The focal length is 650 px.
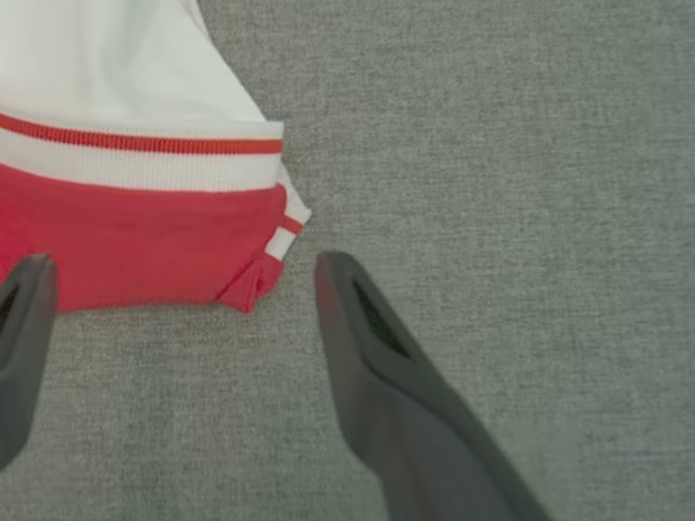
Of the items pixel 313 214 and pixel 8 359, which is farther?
pixel 313 214

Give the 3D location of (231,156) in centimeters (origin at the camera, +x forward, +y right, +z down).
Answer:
(14.9, -2.6, -2.4)

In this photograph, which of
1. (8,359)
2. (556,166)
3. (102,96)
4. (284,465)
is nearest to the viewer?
(8,359)

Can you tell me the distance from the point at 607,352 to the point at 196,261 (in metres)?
0.113

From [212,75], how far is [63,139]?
45 mm

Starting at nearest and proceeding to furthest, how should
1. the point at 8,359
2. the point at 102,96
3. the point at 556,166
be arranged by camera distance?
1. the point at 8,359
2. the point at 102,96
3. the point at 556,166

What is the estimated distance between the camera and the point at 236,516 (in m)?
0.170

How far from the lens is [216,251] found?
159 millimetres

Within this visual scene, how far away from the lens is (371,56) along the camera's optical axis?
0.638ft

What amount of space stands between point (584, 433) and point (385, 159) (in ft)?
0.290

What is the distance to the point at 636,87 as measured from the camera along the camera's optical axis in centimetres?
21.4

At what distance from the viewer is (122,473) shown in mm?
163

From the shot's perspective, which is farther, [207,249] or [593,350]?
[593,350]

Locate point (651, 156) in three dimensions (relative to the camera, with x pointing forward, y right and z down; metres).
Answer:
(0.211, 0.083, -0.030)

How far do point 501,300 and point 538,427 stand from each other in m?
0.034

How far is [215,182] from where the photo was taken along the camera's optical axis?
14.8cm

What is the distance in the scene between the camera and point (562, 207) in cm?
20.1

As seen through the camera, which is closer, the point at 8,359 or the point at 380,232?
the point at 8,359

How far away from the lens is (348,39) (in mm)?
194

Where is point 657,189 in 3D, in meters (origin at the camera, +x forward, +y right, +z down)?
(0.209, 0.084, -0.021)

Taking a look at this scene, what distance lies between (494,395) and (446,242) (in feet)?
0.137

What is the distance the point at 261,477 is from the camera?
0.172 m

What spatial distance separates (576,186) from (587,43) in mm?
45
